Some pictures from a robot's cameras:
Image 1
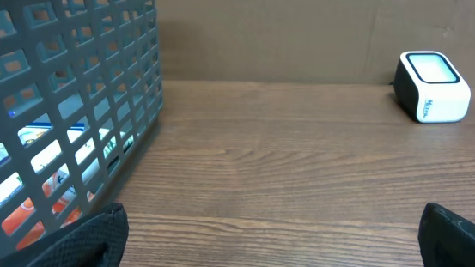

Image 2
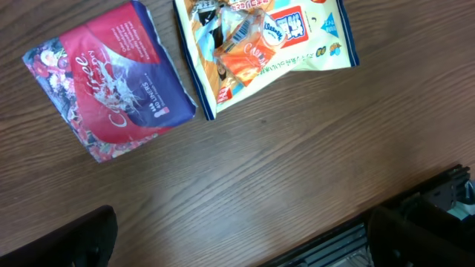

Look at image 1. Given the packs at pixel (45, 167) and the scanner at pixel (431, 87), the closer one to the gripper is the packs.
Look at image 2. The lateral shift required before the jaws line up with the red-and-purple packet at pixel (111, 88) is 12.6 centimetres to the left.
